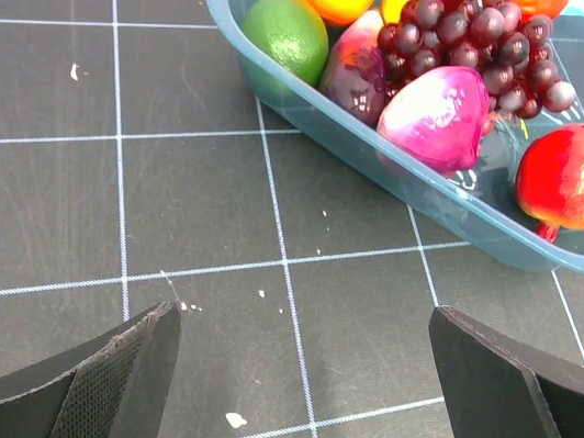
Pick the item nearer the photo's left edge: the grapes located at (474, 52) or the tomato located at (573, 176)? the grapes
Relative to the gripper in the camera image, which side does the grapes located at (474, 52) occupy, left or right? right
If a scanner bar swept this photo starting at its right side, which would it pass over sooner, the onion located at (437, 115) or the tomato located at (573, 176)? the tomato
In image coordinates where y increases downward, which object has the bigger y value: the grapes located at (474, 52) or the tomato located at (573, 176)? the tomato
